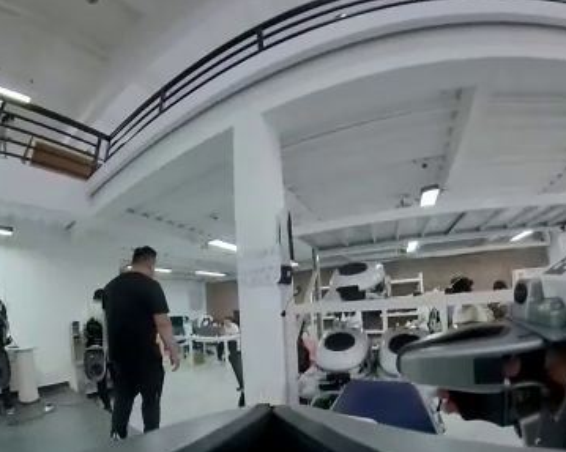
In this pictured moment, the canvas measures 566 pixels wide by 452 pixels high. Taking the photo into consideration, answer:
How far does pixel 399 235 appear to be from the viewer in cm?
160.9

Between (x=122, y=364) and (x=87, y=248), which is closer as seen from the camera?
(x=122, y=364)

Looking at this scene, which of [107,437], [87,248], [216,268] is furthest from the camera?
[216,268]

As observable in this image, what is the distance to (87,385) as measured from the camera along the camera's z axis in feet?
8.265

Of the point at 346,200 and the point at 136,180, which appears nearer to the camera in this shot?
the point at 136,180

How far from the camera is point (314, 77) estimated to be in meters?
1.455

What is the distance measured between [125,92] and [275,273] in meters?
4.437

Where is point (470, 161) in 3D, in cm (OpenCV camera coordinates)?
(211.5, -85.1, 241.7)

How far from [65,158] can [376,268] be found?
12.010 ft

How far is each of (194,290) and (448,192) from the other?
5895mm

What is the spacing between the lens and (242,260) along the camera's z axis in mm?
1305

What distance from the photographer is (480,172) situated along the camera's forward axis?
2.586 metres

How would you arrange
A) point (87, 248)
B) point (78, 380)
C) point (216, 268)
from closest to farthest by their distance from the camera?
point (78, 380)
point (87, 248)
point (216, 268)

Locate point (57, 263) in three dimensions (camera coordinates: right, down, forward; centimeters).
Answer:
(-352.2, 36.2, 283.8)

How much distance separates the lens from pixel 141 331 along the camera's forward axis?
4.653 ft

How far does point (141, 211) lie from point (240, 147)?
2525mm

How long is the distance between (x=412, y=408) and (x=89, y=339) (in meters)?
4.319

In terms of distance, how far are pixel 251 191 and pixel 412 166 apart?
2162 millimetres

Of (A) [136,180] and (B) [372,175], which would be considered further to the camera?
(B) [372,175]

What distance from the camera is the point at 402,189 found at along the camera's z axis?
10.564ft

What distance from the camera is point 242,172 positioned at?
1489mm

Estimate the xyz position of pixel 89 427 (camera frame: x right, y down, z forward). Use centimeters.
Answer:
(-207.2, 195.9, 142.0)

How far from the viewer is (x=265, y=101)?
156.4 centimetres
